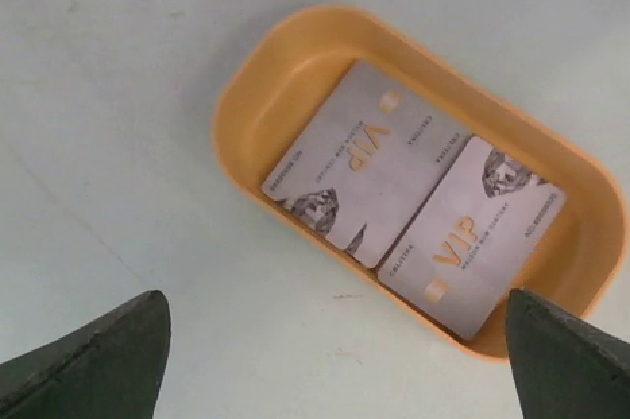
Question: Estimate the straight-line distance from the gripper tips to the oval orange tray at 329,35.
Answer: It measures 18.2 centimetres.

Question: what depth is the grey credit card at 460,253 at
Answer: 27.8 centimetres, roughly.

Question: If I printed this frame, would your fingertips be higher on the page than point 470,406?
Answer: Yes.

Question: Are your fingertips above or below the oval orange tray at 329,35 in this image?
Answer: In the image, the fingertips are below the oval orange tray at 329,35.

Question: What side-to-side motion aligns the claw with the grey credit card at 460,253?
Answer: 5.8 centimetres right to line up with the grey credit card at 460,253.

